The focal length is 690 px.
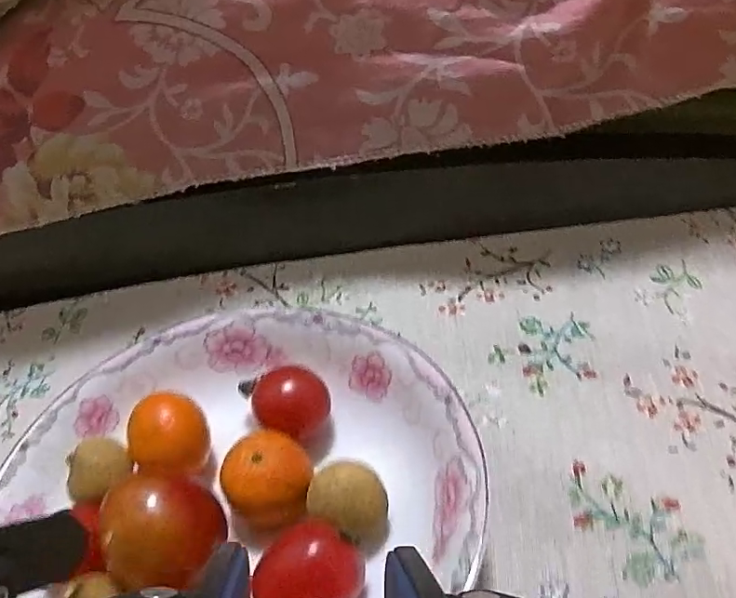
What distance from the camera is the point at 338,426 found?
24.1 centimetres

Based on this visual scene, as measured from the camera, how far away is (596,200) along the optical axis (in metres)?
0.296

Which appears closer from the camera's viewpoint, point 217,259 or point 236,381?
point 236,381

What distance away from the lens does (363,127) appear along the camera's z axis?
28.5 centimetres

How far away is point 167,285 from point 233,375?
9.2 cm

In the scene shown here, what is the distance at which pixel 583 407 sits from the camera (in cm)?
23.8

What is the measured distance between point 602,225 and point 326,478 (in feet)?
0.581

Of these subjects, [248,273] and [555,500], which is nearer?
[555,500]

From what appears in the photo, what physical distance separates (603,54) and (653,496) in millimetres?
168

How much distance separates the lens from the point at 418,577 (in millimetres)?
111

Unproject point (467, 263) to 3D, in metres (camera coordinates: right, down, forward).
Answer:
(0.044, -0.016, 0.306)

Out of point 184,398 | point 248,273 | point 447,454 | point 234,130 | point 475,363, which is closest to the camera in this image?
point 447,454

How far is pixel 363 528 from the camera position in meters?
0.198

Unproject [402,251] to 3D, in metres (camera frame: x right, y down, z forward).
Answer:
(0.016, -0.022, 0.315)

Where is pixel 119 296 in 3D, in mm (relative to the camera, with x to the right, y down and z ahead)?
(-126, -4, 338)

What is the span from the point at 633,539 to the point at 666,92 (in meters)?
0.176

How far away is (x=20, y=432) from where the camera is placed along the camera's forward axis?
0.940ft

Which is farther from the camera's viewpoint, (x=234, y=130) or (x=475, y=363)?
(x=234, y=130)

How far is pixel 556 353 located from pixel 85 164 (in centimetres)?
22.5

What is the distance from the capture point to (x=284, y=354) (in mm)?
260

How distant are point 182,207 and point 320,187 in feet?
0.217

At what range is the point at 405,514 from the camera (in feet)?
0.683

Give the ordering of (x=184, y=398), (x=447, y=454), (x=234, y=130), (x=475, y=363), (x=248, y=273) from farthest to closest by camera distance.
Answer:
(x=248, y=273) > (x=234, y=130) > (x=475, y=363) > (x=184, y=398) > (x=447, y=454)
